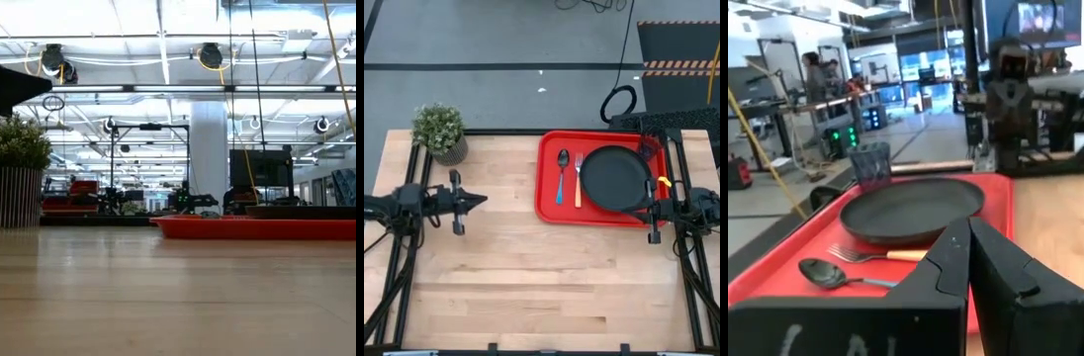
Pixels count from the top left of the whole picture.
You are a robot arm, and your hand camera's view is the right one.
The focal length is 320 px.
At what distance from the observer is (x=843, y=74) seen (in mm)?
5446

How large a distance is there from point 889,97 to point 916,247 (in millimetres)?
5292

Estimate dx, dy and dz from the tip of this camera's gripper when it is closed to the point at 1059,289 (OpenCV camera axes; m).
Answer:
(0.008, 0.001, -0.050)

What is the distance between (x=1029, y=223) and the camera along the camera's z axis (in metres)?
0.50

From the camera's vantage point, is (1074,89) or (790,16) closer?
(1074,89)

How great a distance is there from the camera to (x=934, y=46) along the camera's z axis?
17.597ft

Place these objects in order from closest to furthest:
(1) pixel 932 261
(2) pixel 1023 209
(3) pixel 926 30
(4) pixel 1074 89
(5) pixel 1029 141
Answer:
(1) pixel 932 261, (2) pixel 1023 209, (5) pixel 1029 141, (4) pixel 1074 89, (3) pixel 926 30

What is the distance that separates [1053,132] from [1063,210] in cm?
56.0

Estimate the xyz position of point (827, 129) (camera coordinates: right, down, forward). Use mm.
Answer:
(-1070, -674, 4542)

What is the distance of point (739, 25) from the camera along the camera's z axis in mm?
5300

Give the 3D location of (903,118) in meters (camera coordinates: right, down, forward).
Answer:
(-0.031, -1.046, 5.653)

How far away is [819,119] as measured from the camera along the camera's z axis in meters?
4.72

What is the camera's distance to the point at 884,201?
62.5cm

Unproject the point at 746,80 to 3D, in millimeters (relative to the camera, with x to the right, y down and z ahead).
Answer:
(-2083, -1279, 4408)

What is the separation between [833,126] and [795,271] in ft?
14.10

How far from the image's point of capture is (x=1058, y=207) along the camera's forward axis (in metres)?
0.53

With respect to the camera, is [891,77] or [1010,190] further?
[891,77]

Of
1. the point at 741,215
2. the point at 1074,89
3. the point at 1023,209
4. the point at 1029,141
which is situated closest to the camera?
the point at 1023,209

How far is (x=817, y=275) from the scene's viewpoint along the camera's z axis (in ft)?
1.37

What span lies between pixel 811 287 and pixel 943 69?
5311 millimetres

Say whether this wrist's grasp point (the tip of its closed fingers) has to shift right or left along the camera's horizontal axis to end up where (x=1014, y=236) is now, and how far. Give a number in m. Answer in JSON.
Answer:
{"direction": "right", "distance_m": 0.144}

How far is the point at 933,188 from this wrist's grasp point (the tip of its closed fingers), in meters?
0.53

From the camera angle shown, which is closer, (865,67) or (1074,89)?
(1074,89)

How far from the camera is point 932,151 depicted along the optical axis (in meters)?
3.63

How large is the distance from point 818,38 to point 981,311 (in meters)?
6.17

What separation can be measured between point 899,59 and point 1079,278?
5.48 meters

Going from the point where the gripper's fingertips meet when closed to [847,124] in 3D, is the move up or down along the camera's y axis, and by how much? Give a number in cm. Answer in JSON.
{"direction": "up", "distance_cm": 79.5}
